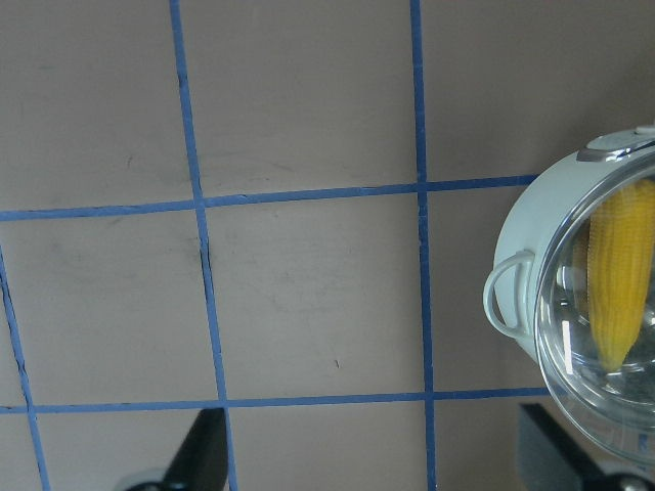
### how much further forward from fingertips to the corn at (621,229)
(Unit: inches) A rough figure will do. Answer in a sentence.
In the gripper's forward direction, the gap from the tips to the corn at (621,229) measures 10 in.

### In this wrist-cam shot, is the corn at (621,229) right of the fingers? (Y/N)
Y

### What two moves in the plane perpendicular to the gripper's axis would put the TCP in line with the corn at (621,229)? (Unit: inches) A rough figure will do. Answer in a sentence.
The alignment correction needed for the corn at (621,229) in the gripper frame is 9 in to the right and 2 in up.

